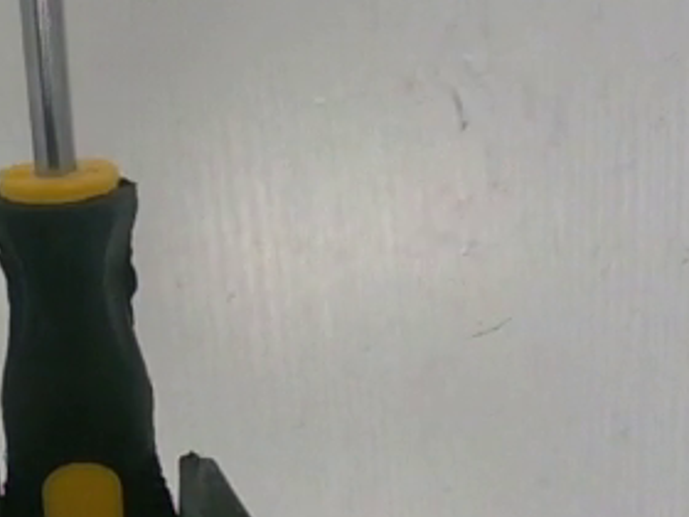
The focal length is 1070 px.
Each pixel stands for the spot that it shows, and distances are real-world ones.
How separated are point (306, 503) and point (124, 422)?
216 millimetres

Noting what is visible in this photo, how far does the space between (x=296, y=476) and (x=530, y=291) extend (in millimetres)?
90

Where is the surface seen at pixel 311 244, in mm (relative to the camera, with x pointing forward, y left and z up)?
(321, 11, 4)

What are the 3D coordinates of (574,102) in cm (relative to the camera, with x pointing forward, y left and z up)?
(33.3, -6.3, 4.4)

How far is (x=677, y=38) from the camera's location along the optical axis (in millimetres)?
337

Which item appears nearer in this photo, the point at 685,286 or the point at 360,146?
the point at 360,146

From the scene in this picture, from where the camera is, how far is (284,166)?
316mm

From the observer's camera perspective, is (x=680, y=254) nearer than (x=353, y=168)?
No

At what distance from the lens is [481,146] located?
0.328m

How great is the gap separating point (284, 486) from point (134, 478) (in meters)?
0.209

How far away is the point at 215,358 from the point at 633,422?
13.2 centimetres

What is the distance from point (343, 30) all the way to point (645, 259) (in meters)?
0.115

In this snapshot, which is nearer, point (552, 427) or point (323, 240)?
point (323, 240)

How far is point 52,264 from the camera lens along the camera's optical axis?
0.124 meters

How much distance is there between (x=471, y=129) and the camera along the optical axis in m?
0.327

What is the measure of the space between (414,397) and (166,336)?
0.258 feet

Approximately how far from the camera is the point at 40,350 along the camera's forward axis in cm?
12.4

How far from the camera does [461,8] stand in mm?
321

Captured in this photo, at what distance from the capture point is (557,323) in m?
0.342

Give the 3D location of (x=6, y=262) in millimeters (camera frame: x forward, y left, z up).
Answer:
(125, 41, 0)

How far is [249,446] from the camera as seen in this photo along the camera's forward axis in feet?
1.072
